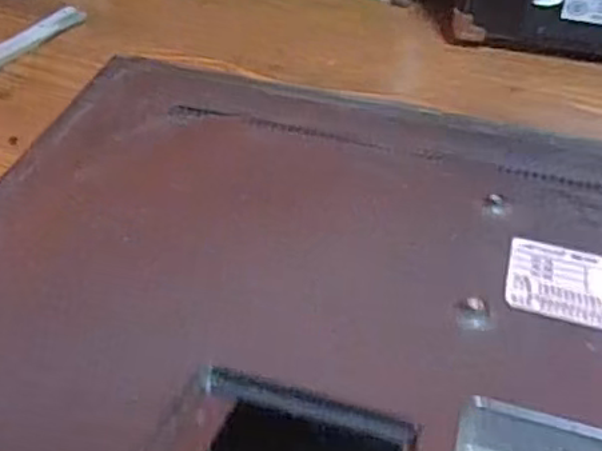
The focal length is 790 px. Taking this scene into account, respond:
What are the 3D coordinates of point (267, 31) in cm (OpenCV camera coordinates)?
(-2.7, -16.7, 67.4)

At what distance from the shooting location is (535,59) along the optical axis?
607 mm

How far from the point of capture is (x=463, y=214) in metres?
0.342

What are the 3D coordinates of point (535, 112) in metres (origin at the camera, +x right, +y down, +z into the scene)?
(0.169, -0.081, 0.555)

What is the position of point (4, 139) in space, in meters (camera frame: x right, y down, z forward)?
(-0.206, -0.060, 0.562)

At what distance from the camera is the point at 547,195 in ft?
1.206

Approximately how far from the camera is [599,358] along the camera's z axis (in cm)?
25.5

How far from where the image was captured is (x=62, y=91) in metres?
0.607

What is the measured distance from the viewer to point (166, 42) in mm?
663

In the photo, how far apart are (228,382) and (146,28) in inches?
19.83

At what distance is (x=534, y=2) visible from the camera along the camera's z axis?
1.868 feet

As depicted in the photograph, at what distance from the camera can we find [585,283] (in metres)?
0.298

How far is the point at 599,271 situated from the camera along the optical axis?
12.12 inches
